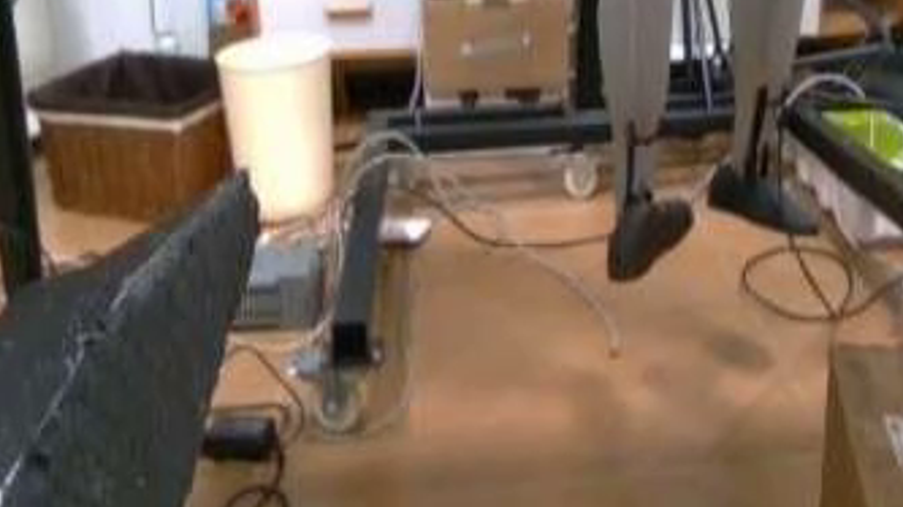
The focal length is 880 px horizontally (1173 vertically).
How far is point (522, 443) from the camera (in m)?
1.257
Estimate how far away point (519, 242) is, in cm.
180.0
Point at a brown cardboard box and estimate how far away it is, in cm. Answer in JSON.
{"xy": [494, 25], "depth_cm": 211.6}
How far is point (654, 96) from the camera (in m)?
1.196
